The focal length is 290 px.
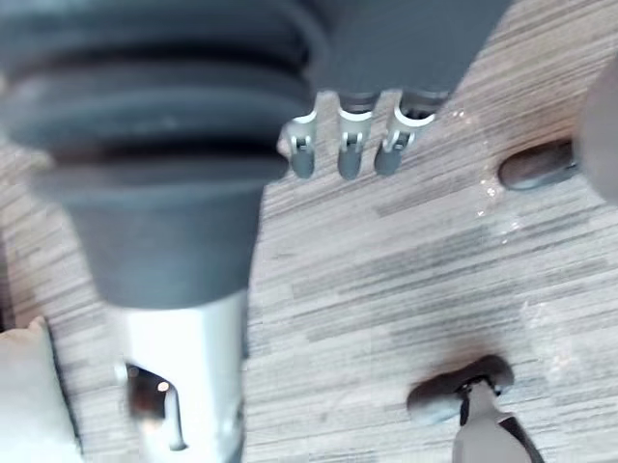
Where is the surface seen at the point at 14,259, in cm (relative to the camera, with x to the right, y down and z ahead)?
(-87.3, 5.1, 87.6)

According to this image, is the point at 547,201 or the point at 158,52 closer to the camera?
the point at 158,52

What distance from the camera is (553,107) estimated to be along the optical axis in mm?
495

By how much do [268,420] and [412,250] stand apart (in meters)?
0.449

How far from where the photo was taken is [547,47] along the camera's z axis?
507 millimetres

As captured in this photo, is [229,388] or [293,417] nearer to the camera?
[229,388]

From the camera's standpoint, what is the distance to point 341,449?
0.551 metres

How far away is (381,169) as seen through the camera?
0.191 meters

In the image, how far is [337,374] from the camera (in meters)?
0.563

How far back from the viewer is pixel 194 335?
2.73 inches

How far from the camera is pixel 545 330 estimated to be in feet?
1.545

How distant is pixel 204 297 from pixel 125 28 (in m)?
0.050

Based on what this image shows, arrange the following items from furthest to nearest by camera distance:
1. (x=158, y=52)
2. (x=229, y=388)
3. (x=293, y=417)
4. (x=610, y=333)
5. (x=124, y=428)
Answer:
(x=124, y=428)
(x=293, y=417)
(x=610, y=333)
(x=229, y=388)
(x=158, y=52)

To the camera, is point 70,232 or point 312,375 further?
point 70,232

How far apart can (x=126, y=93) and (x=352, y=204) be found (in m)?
0.553

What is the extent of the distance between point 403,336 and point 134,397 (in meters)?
0.532

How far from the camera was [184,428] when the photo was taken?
3.00 inches

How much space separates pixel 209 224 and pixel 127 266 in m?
0.019

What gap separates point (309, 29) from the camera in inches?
1.94

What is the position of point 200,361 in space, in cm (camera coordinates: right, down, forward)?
(-2.5, 2.9, 7.2)

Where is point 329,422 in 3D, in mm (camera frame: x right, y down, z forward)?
(56, 348, 560)

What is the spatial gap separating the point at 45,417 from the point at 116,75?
1.005m

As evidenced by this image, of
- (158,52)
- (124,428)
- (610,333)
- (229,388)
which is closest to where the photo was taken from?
(158,52)
